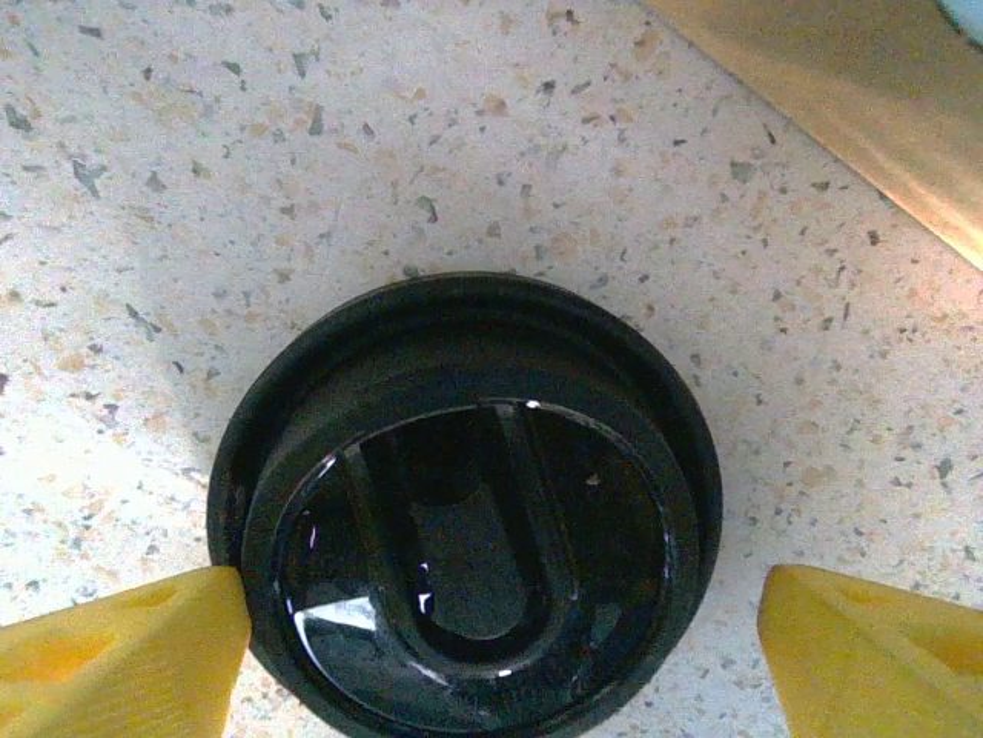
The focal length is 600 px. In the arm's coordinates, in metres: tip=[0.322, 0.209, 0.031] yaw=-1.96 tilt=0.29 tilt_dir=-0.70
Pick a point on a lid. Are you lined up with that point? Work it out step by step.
Lid: pixel (469, 500)
Going straight down, the gripper lands at: (502, 596)
Error right in the picture ≈ -0.005 m
Error up in the picture ≈ 0.016 m
Picture right, in the arm's axes = (cos(yaw), sin(yaw)) = (cos(-1.96), sin(-1.96)) = (-0.379, -0.925)
Picture up, in the arm's axes = (-sin(yaw), cos(yaw)) = (0.925, -0.379)
Move = error right × picture right + error up × picture up = -0.005 × (-0.379, -0.925) + 0.016 × (0.925, -0.379) = (0.017, -0.001) m
Target = tip + move = (0.322, 0.209) + (0.017, -0.001) = (0.339, 0.208) m
Length of the move = √(0.017² + (-0.001)²) = 0.017 m
Lined up (within 0.02 m)? 0.017 < 0.02, so yes
